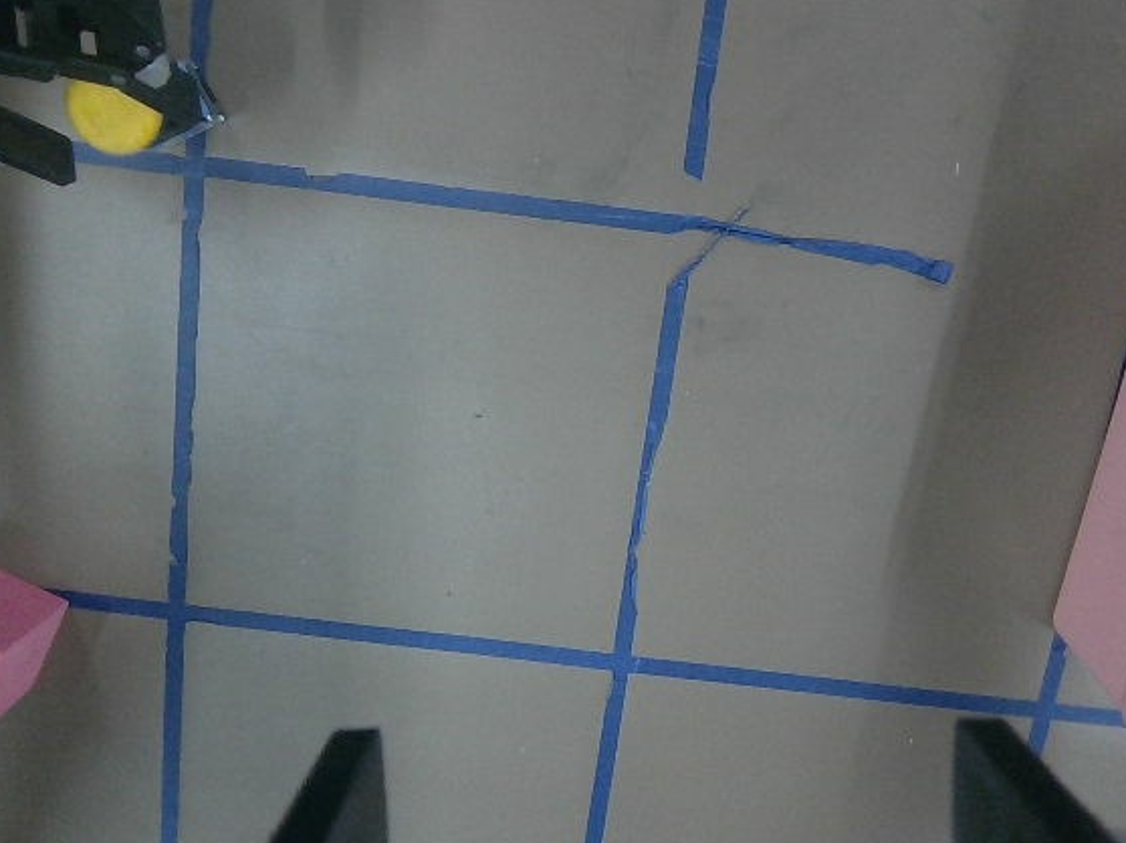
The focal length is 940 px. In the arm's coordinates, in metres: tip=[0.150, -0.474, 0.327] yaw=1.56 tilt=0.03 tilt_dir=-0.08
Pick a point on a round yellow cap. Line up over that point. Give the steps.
Round yellow cap: pixel (111, 122)
Where the gripper would land: (619, 424)
Gap right in the picture ≈ -0.204 m
Gap up in the picture ≈ 0.144 m
Picture right, in the arm's axes = (cos(yaw), sin(yaw)) = (cos(1.56), sin(1.56)) = (0.011, 1.000)
Picture up, in the arm's axes = (-sin(yaw), cos(yaw)) = (-1.000, 0.011)
Move = gap right × picture right + gap up × picture up = -0.204 × (0.011, 1.000) + 0.144 × (-1.000, 0.011) = (-0.146, -0.202) m
Target = tip + move = (0.150, -0.474) + (-0.146, -0.202) = (0.004, -0.676) m
Distance to move = √((-0.146)² + (-0.202)²) = 0.249 m
Lined up already (within 0.02 m)? 0.249 ≥ 0.02, so no
